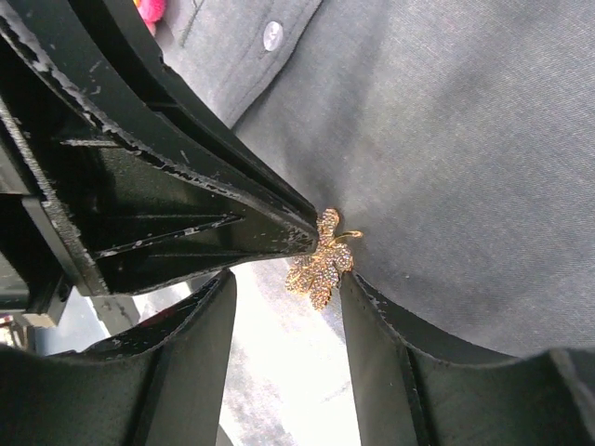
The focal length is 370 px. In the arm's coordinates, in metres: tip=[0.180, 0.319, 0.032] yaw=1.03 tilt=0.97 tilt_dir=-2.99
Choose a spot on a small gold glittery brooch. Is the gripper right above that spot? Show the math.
Small gold glittery brooch: pixel (314, 274)
Going straight down, the gripper lands at: (305, 269)
Error right in the image ~ 0.005 m
Error up in the image ~ -0.002 m
Image right, in the arm's axes = (cos(yaw), sin(yaw)) = (cos(1.03), sin(1.03)) = (0.515, 0.857)
Image up, in the arm's axes = (-sin(yaw), cos(yaw)) = (-0.857, 0.515)
Move = error right * image right + error up * image up = 0.005 * (0.515, 0.857) + (-0.002) * (-0.857, 0.515) = (0.004, 0.003) m
Target = tip + move = (0.180, 0.319) + (0.004, 0.003) = (0.184, 0.322) m
Length of the move = sqrt(0.004**2 + 0.003**2) = 0.005 m
Lined up (within 0.02 m)? 0.005 < 0.02, so yes
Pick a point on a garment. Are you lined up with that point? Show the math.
Garment: pixel (432, 120)
Going straight down, the gripper lands at: (305, 269)
Error right in the image ~ 0.049 m
Error up in the image ~ 0.060 m
Image right, in the arm's axes = (cos(yaw), sin(yaw)) = (cos(1.03), sin(1.03)) = (0.515, 0.857)
Image up, in the arm's axes = (-sin(yaw), cos(yaw)) = (-0.857, 0.515)
Move = error right * image right + error up * image up = 0.049 * (0.515, 0.857) + 0.060 * (-0.857, 0.515) = (-0.026, 0.073) m
Target = tip + move = (0.180, 0.319) + (-0.026, 0.073) = (0.154, 0.392) m
Length of the move = sqrt((-0.026)**2 + 0.073**2) = 0.077 m
Lined up (within 0.02 m)? 0.077 >= 0.02, so no
